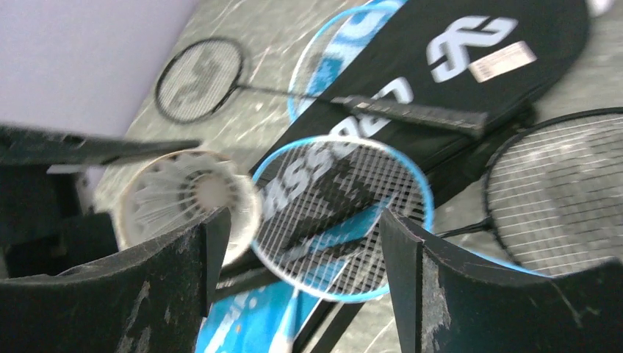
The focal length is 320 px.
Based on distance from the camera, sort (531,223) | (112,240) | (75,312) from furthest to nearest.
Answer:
(531,223) > (112,240) > (75,312)

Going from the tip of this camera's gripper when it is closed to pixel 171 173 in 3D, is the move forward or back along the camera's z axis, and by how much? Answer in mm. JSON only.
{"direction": "forward", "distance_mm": 28}

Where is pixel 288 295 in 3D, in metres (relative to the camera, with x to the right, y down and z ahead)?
(-0.036, 0.151, 0.401)

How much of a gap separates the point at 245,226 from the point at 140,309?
0.100 m

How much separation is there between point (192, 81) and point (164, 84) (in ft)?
0.283

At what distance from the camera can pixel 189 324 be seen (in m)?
0.103

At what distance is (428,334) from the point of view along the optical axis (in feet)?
0.276

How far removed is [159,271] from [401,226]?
0.253ft

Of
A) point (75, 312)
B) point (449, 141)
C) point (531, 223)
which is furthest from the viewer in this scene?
point (449, 141)

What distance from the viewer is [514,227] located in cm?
33.9

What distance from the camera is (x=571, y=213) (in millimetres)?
322

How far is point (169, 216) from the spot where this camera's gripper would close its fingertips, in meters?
0.088

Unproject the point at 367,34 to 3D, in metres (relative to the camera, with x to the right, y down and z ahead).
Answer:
(0.079, -0.221, 0.498)

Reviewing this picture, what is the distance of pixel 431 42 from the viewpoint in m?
0.435

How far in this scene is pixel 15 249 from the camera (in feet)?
0.576

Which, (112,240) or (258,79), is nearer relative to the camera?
(112,240)

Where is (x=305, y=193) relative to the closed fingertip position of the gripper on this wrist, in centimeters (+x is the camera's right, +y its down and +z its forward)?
(-0.9, 0.5, 27.2)

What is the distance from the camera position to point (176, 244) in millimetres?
100

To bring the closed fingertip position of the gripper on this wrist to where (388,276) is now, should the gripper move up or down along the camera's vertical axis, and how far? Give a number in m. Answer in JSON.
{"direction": "down", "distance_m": 0.022}

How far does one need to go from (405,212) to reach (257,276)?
198 mm

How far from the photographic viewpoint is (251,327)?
1.335ft

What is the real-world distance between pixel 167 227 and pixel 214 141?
16.06 inches

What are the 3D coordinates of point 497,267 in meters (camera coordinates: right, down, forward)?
(0.044, 0.023, 0.077)

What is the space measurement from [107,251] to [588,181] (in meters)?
0.445

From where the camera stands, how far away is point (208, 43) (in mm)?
680

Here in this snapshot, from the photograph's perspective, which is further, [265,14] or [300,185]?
[265,14]

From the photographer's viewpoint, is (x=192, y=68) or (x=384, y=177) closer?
(x=384, y=177)
